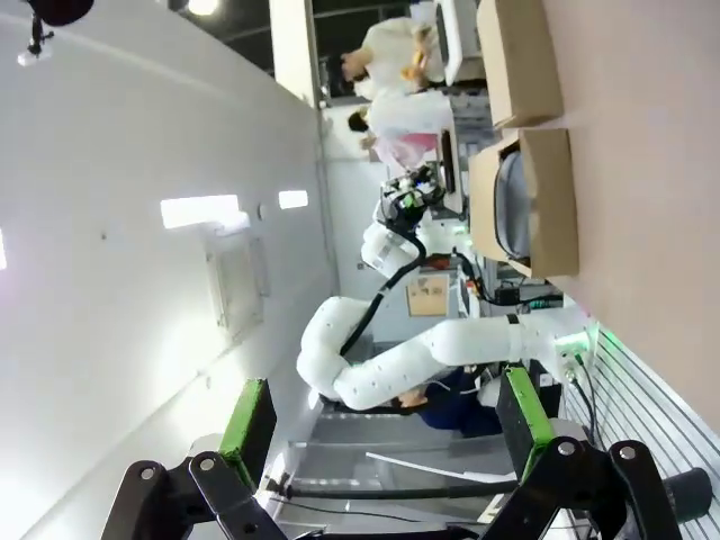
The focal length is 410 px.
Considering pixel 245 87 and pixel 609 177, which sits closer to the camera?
pixel 609 177

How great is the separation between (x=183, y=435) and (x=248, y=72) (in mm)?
3269

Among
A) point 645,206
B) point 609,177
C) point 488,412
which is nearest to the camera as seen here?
point 645,206

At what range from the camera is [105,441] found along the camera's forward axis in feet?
5.271

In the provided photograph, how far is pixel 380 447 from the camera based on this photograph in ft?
14.028

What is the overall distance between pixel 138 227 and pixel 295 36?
4.095 m

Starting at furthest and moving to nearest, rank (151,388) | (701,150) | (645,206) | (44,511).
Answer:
1. (151,388)
2. (44,511)
3. (645,206)
4. (701,150)

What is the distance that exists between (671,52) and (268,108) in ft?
13.982

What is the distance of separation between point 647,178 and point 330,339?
0.856 m

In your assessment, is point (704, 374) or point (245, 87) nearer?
point (704, 374)

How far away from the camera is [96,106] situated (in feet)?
5.571

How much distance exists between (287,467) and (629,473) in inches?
163.00

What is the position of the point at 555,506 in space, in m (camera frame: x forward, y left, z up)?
(0.077, -0.045, -0.053)

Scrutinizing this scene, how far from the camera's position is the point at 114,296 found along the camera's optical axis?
72.31 inches

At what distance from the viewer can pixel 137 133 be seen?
6.724 ft

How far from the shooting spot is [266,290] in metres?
3.693

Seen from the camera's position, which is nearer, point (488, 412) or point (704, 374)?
point (704, 374)

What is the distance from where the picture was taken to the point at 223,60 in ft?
10.073

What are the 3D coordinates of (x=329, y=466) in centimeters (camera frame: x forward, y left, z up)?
(392.6, 31.0, -192.4)

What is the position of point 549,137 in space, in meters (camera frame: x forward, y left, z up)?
(0.586, -0.307, 0.228)

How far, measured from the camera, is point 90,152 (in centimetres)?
168.5

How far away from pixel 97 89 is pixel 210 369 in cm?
192.4

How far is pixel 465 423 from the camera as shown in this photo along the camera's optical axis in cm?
293.7
